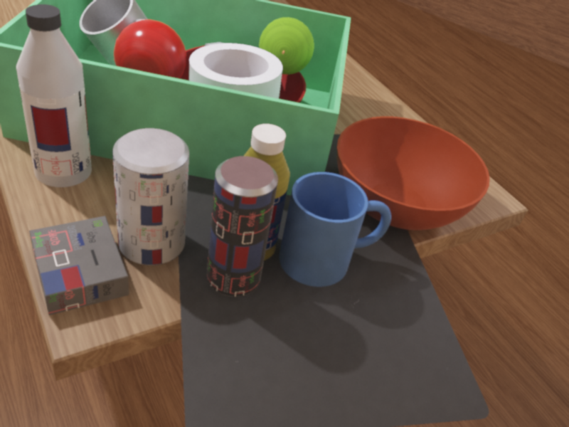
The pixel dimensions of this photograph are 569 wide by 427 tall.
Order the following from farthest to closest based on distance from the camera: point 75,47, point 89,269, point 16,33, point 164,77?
point 75,47
point 16,33
point 164,77
point 89,269

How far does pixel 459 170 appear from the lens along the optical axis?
0.705 metres

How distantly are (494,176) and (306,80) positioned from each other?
1.353 metres

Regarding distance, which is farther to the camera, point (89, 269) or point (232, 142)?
point (232, 142)

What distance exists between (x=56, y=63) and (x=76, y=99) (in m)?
0.042

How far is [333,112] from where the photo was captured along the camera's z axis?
1.995 feet

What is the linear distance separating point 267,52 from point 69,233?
1.060 ft

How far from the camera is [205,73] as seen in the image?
2.112ft

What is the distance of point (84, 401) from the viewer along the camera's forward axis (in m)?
1.190

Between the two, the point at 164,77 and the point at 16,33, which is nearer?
the point at 164,77

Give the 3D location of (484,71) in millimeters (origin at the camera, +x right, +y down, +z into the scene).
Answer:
(914, -648, 2652)

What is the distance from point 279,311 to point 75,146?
0.278m

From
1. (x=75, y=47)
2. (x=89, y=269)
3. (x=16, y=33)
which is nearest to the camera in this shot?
(x=89, y=269)

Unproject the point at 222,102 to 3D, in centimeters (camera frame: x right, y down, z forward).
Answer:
(-6.5, -11.7, 61.7)

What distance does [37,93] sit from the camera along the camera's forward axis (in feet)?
1.839

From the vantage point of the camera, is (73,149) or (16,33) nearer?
(73,149)

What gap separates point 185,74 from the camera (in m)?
0.782

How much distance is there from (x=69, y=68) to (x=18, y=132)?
6.40 inches

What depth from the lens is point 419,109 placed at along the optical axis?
2298 mm

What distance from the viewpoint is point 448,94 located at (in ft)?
7.981

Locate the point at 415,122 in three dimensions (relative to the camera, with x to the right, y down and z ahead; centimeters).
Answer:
(16.3, -11.4, 72.3)

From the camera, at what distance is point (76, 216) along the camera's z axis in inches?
23.93

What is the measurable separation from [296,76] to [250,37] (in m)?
0.106
